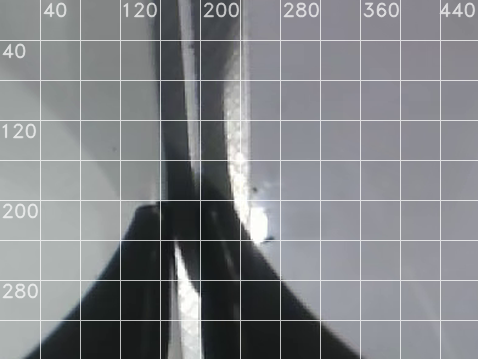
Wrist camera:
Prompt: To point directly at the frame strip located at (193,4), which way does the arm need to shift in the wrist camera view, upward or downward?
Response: up

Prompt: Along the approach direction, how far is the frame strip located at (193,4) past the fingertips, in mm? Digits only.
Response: 14

